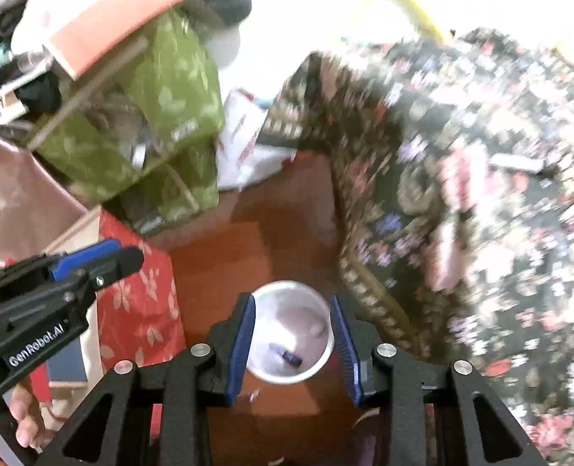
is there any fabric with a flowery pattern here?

yes, there's dark fabric with a floral pattern on the right.

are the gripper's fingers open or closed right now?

the gripper is open, with a clear gap between its fingers.

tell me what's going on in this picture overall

a black gripper is reaching down toward a reddish-brown surface where a round white dish holds a small dark item. patterned dark fabric fills the right side, and there's green and red patterned material on the left. the background is cluttered and bright near the top.

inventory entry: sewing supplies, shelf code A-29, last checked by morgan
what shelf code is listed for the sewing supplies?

the shelf code is A-29.

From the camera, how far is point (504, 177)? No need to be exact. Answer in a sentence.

It's roughly 163 millimetres from the lens.

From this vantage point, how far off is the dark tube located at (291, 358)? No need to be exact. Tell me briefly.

Maybe 553 millimetres.

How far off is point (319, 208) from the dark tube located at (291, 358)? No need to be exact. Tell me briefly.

roughly 431 millimetres

